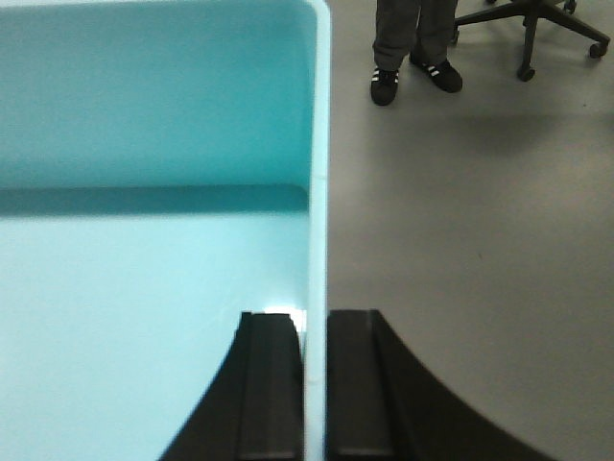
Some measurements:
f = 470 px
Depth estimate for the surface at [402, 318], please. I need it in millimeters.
1268 mm
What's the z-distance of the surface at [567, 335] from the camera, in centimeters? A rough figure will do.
121 cm
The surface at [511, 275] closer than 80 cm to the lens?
nope
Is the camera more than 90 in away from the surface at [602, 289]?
nope
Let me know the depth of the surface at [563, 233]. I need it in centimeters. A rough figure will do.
144 cm
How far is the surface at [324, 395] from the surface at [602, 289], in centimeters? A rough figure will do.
147 cm
